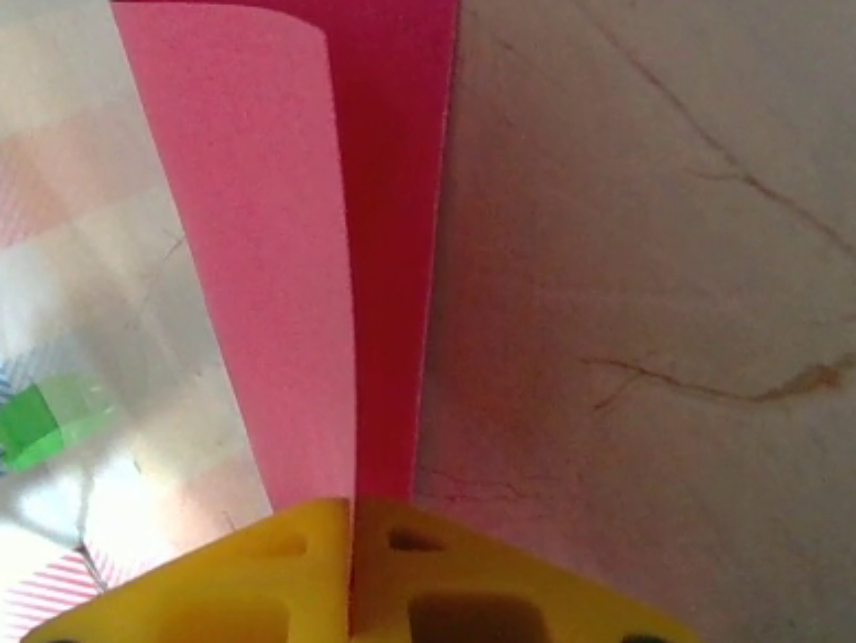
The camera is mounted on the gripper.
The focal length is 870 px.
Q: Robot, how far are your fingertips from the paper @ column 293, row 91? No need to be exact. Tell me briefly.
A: Distance from the fingertips to the paper: 5 cm.
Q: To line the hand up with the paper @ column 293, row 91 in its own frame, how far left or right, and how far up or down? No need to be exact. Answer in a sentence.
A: It's 1 cm to the left and 4 cm up in the gripper's frame.
